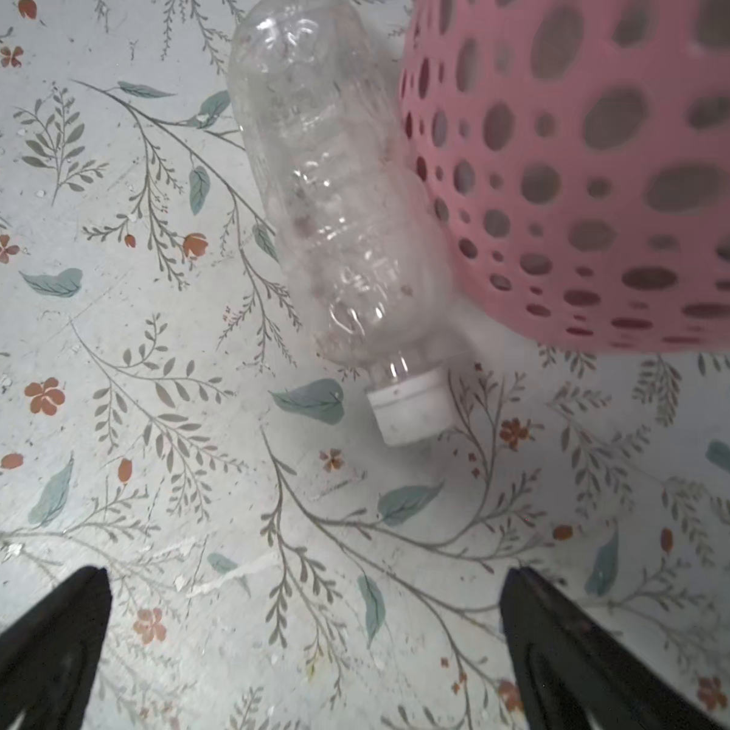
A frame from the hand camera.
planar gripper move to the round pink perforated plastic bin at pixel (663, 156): 7 cm to the right, 8 cm up
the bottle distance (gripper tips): 10 cm
